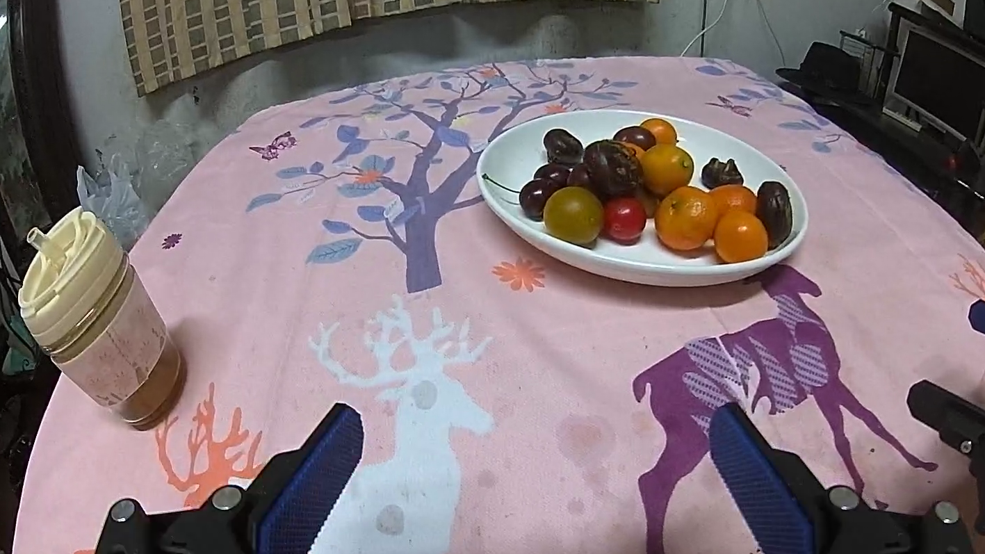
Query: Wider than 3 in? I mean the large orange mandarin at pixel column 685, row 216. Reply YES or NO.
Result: NO.
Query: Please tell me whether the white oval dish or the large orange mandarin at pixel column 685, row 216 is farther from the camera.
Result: the white oval dish
